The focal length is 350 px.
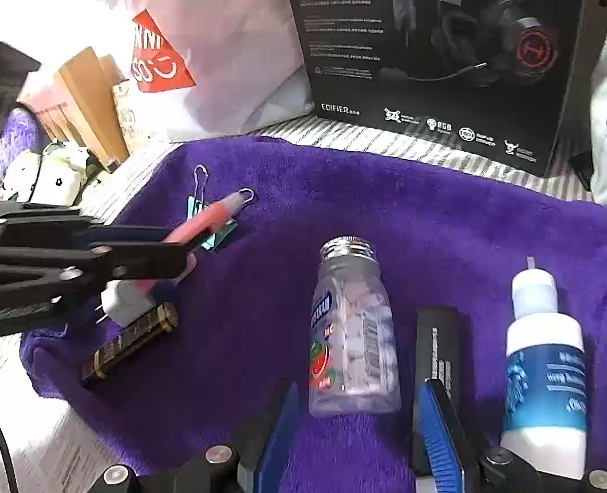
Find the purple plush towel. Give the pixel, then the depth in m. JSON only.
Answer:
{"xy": [466, 230], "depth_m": 0.189}

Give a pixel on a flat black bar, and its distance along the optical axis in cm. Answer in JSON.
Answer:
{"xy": [441, 344], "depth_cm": 14.5}

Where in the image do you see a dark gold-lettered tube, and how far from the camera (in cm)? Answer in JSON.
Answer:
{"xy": [131, 347], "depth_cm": 19.1}

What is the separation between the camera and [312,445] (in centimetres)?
14.1

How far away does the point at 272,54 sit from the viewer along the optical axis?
27.6cm

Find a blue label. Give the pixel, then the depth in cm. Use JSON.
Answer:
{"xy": [544, 367], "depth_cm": 10.4}

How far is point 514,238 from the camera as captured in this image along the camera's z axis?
0.172 m

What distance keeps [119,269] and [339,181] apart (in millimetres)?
142

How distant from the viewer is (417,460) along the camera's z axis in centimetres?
11.6

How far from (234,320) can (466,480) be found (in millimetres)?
157

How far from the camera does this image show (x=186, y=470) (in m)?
0.067

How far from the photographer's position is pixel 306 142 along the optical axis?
30.6 cm

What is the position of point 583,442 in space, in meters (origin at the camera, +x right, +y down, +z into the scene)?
(0.100, 0.069, 0.082)

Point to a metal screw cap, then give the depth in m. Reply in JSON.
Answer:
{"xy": [347, 249], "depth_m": 0.169}

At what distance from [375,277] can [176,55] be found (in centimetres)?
23.4

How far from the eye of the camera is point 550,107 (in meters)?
0.177

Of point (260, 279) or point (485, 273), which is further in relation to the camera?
point (260, 279)

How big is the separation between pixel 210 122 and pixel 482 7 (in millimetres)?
250

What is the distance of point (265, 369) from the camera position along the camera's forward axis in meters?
0.172

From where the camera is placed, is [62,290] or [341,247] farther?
[341,247]

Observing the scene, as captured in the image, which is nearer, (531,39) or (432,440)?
(432,440)

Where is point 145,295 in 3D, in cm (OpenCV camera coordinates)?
(-10.3, 2.8, 21.1)
